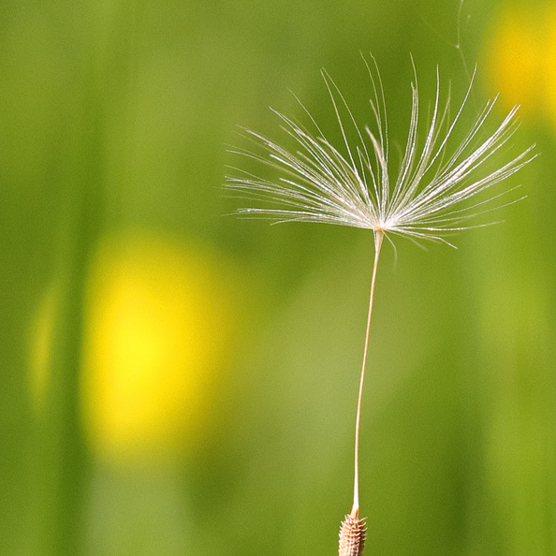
camera-to-dandelion seed @ x=379, y=197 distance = 38 mm
the slender thread @ x=365, y=359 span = 10 mm
true distance the slender thread @ x=365, y=359 to the dandelion seed @ x=379, y=197 = 6 mm
